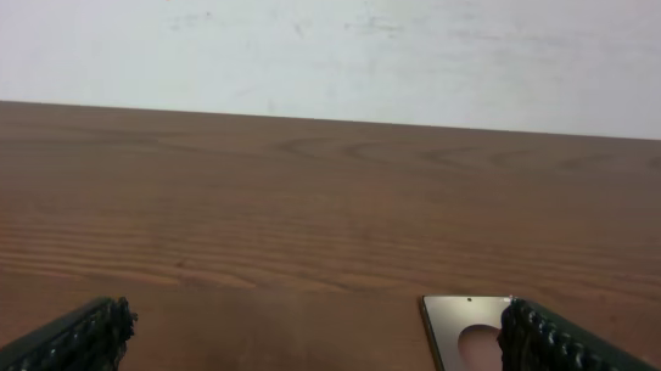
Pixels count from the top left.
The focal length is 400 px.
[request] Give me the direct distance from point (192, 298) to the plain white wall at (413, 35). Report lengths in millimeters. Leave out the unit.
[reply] 441
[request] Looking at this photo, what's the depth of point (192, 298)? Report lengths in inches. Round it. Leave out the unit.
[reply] 12
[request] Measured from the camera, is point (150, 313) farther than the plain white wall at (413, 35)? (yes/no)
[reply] No.
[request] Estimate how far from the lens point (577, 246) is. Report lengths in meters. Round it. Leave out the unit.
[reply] 0.40
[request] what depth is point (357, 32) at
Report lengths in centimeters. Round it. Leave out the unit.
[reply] 54
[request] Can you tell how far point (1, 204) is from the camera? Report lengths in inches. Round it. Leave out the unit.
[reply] 15
